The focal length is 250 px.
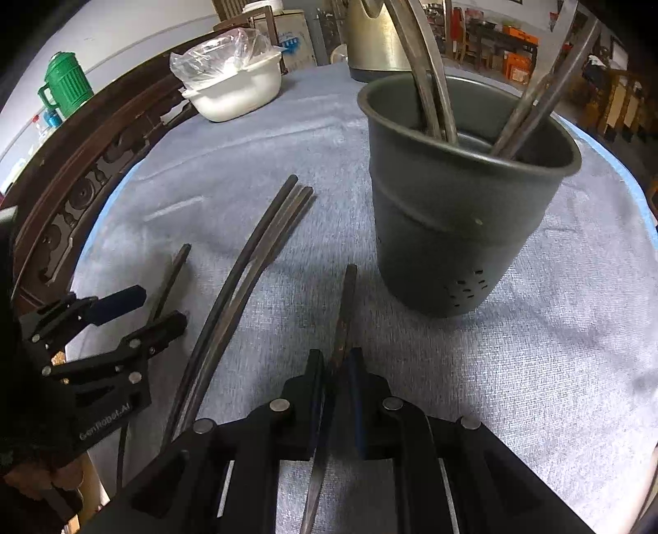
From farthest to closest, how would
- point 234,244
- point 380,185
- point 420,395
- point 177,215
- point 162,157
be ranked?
point 162,157, point 177,215, point 234,244, point 420,395, point 380,185

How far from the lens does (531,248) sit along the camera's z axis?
13.7 centimetres

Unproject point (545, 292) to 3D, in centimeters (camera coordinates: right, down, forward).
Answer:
(13.8, 0.1, 12.2)

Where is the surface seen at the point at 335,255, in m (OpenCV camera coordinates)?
(0.002, -0.022, 0.159)

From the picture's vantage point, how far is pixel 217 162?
0.25m

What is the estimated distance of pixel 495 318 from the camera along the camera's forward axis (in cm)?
12.1

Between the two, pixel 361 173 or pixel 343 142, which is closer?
pixel 361 173

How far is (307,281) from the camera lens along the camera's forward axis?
6.03 inches

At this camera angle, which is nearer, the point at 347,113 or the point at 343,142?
the point at 343,142

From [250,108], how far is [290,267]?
338mm

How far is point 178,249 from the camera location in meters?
0.19

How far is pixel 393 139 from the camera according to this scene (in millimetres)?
58

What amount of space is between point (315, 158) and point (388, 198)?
16.6cm

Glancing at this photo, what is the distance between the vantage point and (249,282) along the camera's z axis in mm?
155

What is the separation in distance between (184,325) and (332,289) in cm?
10.5

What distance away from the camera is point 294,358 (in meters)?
0.13

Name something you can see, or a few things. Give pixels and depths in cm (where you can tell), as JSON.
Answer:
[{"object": "dark grey utensil cup", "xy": [465, 197], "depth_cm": 5.7}, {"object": "green jug", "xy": [66, 86]}]

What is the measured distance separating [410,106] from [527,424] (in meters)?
0.17
